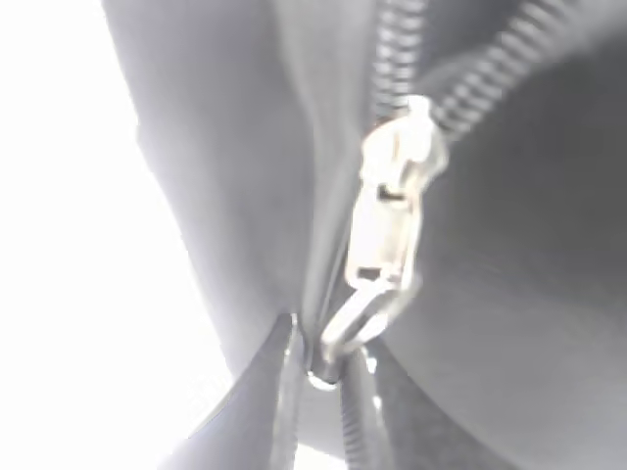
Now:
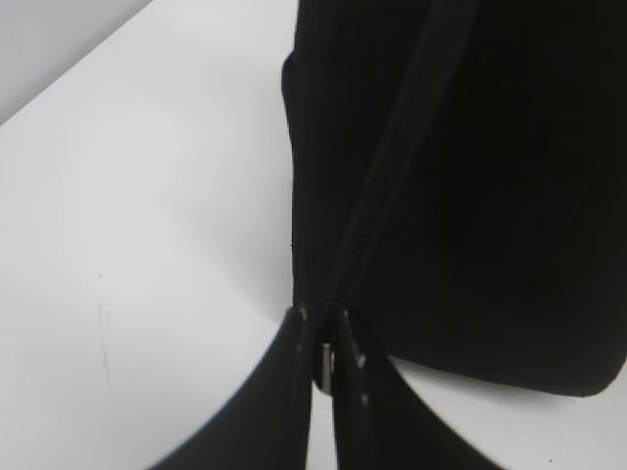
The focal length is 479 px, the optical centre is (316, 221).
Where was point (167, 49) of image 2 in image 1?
out of view
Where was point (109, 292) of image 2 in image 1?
out of view
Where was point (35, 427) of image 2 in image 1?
out of view
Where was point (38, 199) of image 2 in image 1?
out of view
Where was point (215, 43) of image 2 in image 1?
out of view
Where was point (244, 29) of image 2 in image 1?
out of view
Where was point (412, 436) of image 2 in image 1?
on the gripper
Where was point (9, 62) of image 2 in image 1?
out of view
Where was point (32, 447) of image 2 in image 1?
out of view
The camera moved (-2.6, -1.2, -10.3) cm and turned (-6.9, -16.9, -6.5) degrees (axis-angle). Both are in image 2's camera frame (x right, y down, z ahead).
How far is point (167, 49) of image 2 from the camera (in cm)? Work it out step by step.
Match in image 1: out of view, so can't triangulate
Depth ≈ 37.0 cm
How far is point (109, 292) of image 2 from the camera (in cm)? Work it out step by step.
Match in image 1: out of view, so can't triangulate
Depth ≈ 26.9 cm
